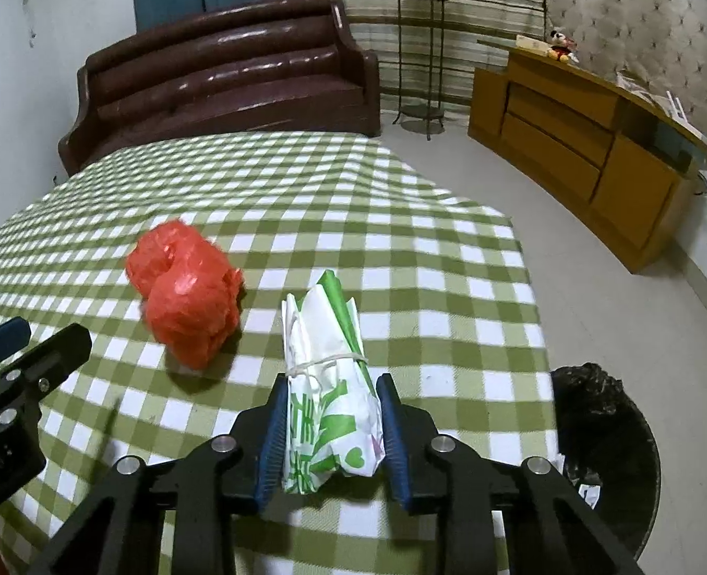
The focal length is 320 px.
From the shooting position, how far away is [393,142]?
1.733 meters

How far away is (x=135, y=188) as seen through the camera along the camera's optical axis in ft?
1.056

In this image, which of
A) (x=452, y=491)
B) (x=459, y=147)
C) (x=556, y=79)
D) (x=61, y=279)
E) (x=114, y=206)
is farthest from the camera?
(x=459, y=147)

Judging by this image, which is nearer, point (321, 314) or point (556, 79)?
point (321, 314)

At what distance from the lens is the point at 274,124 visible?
5.046 feet

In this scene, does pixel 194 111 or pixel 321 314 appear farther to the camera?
pixel 194 111

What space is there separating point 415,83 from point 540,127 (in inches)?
35.21

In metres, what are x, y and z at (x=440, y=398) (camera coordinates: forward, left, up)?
(0.125, -0.036, -0.046)

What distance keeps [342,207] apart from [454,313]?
11.7 cm

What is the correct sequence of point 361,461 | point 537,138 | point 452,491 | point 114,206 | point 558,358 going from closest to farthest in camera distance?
point 452,491 < point 361,461 < point 114,206 < point 558,358 < point 537,138

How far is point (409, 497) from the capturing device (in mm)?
61

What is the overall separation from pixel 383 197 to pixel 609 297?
1.156 meters

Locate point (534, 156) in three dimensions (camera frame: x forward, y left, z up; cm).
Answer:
(138.0, -93.7, 68.0)

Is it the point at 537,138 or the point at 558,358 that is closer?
the point at 558,358

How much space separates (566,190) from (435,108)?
103.7cm

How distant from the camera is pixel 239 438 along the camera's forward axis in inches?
3.06

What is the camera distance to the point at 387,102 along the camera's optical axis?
190.1 cm

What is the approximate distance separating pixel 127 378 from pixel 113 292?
7.9cm

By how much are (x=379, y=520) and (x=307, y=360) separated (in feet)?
0.219

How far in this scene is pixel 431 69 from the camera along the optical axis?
5.326 ft

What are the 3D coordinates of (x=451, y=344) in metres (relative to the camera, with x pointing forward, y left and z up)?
(0.143, -0.046, -0.026)

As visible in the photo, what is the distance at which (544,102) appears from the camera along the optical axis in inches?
45.79

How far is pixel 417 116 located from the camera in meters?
1.834
